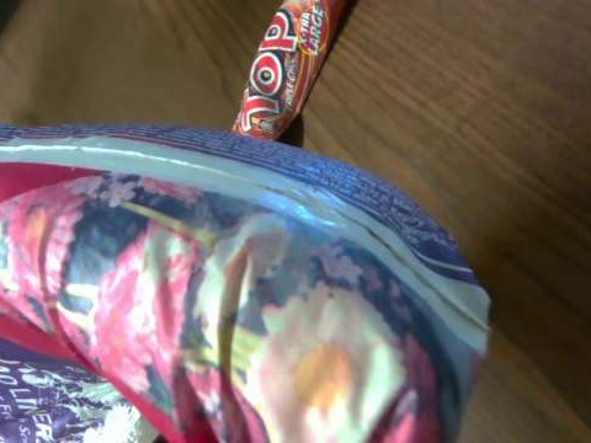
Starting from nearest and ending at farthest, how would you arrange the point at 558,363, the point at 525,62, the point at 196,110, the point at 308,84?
the point at 558,363, the point at 525,62, the point at 308,84, the point at 196,110

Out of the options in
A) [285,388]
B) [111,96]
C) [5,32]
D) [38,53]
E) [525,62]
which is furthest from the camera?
[5,32]

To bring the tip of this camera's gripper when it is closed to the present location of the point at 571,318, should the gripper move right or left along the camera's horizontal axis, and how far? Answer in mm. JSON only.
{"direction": "right", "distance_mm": 141}

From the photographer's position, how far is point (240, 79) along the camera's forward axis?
1.071 feet

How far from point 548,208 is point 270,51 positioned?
20.2 centimetres

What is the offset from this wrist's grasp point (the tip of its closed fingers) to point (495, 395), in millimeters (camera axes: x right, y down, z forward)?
(109, 54, 116)

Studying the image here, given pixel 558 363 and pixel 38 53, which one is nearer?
pixel 558 363

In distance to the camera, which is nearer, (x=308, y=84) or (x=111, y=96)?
(x=308, y=84)

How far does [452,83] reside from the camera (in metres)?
0.249

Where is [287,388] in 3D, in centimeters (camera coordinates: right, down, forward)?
(-0.1, 2.4, 5.7)

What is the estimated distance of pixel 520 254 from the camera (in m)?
0.218

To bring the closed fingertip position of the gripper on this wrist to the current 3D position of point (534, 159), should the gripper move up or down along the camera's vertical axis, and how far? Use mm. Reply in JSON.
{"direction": "up", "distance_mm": 67}

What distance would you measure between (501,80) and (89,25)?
1.478ft

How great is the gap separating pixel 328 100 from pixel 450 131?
0.086 metres

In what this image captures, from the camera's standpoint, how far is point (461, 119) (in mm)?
243

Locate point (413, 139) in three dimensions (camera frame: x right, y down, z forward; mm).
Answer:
(72, -51, 253)

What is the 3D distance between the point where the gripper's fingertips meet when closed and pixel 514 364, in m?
0.169

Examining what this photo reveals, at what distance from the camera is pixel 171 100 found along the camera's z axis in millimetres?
361

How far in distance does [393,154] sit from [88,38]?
15.82 inches

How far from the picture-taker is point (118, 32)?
1.381ft

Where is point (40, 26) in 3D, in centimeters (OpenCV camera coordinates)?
(-35.0, -26.8, 51.2)

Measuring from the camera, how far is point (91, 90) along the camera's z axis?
426mm

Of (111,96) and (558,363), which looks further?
(111,96)

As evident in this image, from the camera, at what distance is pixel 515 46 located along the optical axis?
9.31 inches

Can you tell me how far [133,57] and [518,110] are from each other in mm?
355

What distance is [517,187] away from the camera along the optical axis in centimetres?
22.4

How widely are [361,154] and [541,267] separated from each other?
118 mm
